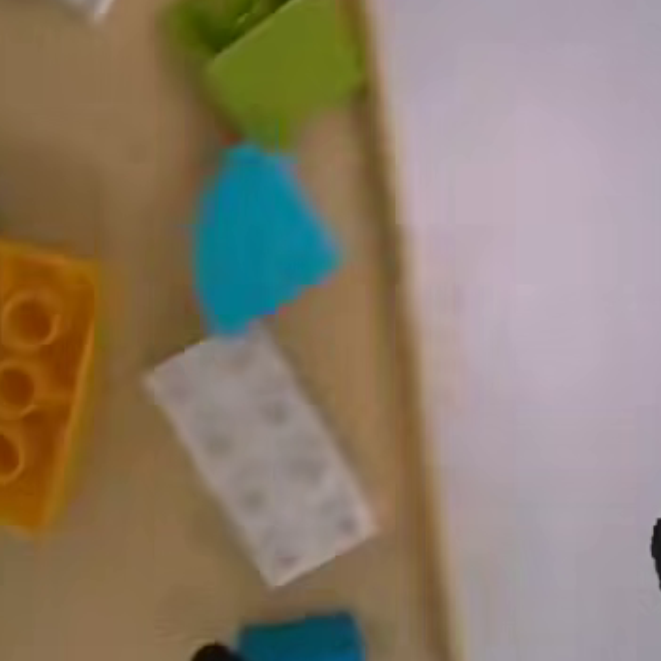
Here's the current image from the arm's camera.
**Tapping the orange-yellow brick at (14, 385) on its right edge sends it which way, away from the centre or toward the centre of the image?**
Away from the centre

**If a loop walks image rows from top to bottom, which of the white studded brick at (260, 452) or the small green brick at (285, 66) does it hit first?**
The small green brick

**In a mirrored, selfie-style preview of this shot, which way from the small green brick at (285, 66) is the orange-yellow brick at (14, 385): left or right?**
Right

